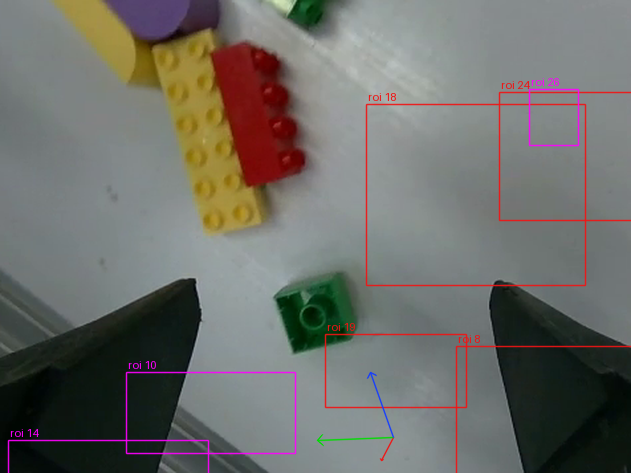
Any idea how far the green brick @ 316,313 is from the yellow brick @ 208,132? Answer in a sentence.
The real-world distance between the green brick @ 316,313 and the yellow brick @ 208,132 is approximately 0.104 m.
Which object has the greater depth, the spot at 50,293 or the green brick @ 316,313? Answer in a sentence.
For the spot at 50,293 versus the green brick @ 316,313, the deeper object is the spot at 50,293.
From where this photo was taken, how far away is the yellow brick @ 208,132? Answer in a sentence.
Judging by eye, the yellow brick @ 208,132 is 0.256 m from the camera.
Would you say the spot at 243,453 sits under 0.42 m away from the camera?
Yes
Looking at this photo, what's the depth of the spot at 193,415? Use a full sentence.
The camera's distance to the spot at 193,415 comes out to 0.314 m.
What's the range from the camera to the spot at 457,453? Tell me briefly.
The depth of the spot at 457,453 is 0.277 m.
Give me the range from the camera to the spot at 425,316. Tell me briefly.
The spot at 425,316 sits 0.266 m from the camera.
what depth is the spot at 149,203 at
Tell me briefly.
The depth of the spot at 149,203 is 0.293 m.
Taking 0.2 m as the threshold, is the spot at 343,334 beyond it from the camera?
Yes
